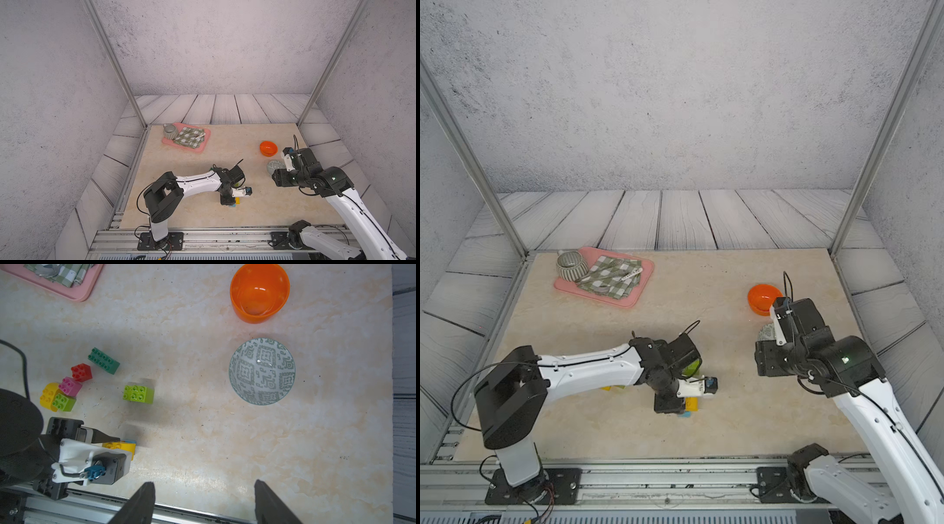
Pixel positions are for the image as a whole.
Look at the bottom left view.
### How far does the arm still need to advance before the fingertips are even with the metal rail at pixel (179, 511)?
Around 12.0 centimetres to go.

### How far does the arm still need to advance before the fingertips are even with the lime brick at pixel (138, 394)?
Around 21.8 centimetres to go.

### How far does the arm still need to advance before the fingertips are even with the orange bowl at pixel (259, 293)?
Around 30.5 centimetres to go.

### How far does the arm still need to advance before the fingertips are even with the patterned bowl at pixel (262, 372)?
Around 23.0 centimetres to go.

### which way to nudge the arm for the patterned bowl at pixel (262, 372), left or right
From what I can see, right.

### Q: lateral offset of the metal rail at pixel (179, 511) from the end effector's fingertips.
It comes to 5.6 centimetres left.

